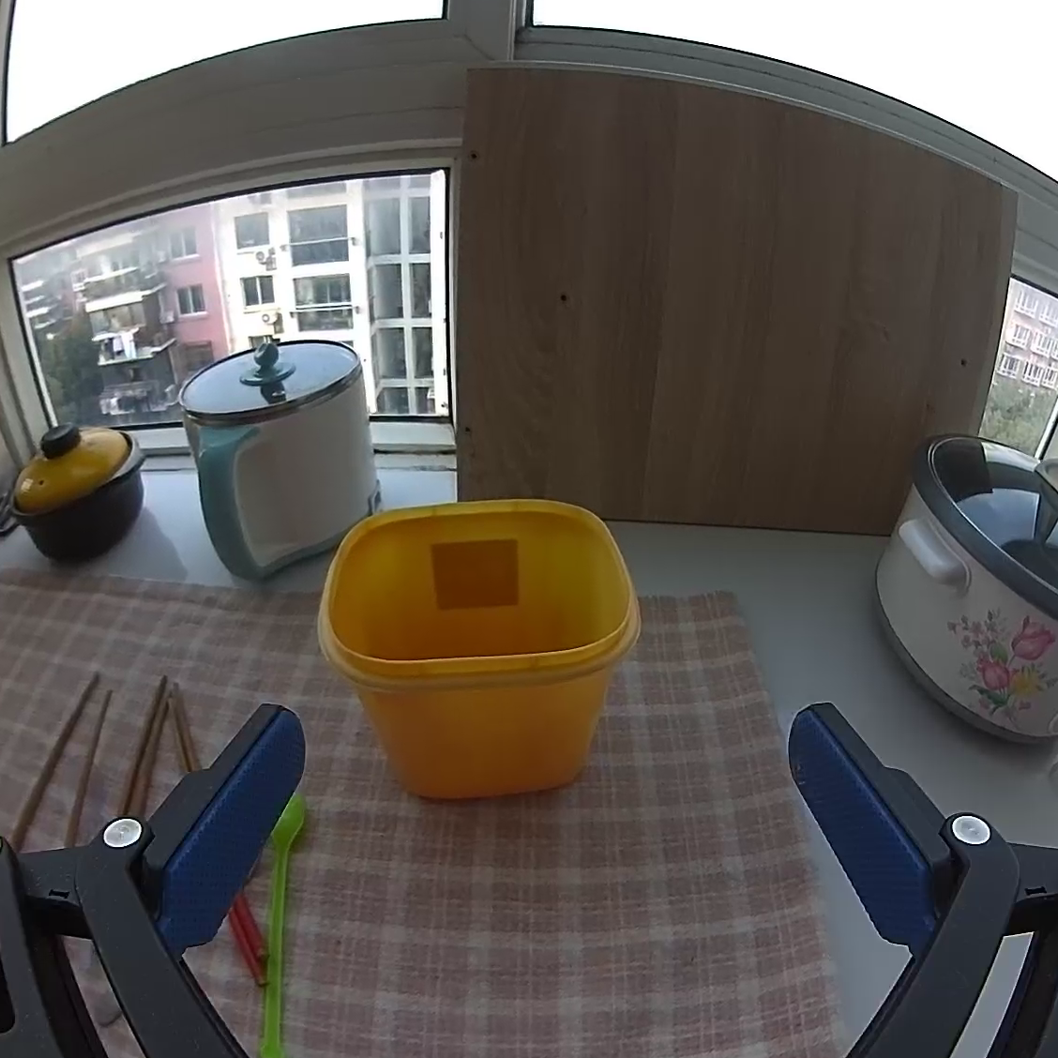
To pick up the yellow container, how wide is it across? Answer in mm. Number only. 133
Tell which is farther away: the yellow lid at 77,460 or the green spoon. yellow lid
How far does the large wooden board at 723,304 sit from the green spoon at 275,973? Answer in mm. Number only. 570
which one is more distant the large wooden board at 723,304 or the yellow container large wooden board
